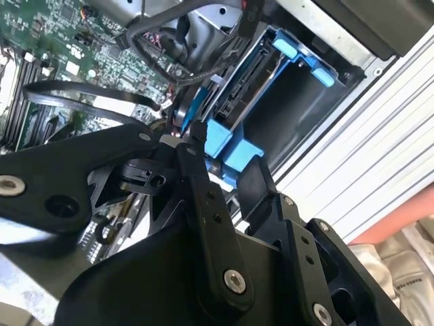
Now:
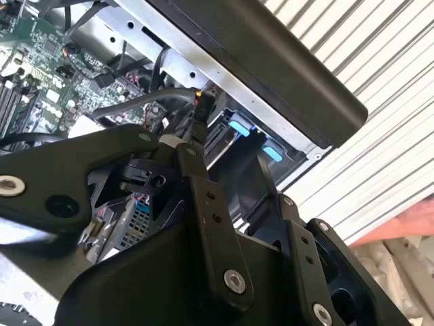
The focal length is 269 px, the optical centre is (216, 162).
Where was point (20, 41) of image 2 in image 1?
[36, 10]
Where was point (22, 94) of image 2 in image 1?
[42, 66]
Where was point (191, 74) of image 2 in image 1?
[221, 10]
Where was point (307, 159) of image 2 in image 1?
[365, 76]
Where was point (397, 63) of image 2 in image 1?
out of view
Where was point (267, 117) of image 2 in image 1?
[319, 25]
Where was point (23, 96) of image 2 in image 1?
[43, 69]
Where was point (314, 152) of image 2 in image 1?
[373, 66]
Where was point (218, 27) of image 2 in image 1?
out of view
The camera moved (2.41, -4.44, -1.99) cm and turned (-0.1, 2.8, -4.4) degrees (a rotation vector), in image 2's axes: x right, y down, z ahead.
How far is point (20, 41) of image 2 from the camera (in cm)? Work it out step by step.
Match in image 1: (36, 10)
Lens distortion: small
With the camera's turn undone = (36, 10) rotated by (0.1, -2.8, 4.4) degrees = (29, -10)
Parallax in y = -10 - 41 = -51 px
Pixels from centre = -10 - 162 = -172 px
Depth = (focal length · move down - pixels from centre · move ahead) / parallax = (269 · (-4.44) - (-172) · (-1.99)) / (-51) = (-1194.36 - 342.28) / (-51) = -1536.64 / (-51) = 30.1 cm
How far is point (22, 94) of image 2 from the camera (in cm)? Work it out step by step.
Match in image 1: (42, 66)
Lens distortion: small
With the camera's turn undone = (42, 66) rotated by (0.1, -2.8, 4.4) degrees = (31, 48)
Parallax in y = 48 - 94 = -46 px
Pixels from centre = 48 - 162 = -114 px
Depth = (focal length · move down - pixels from centre · move ahead) / parallax = (269 · (-4.44) - (-114) · (-1.99)) / (-46) = (-1194.36 - 226.86) / (-46) = -1421.22 / (-46) = 30.9 cm
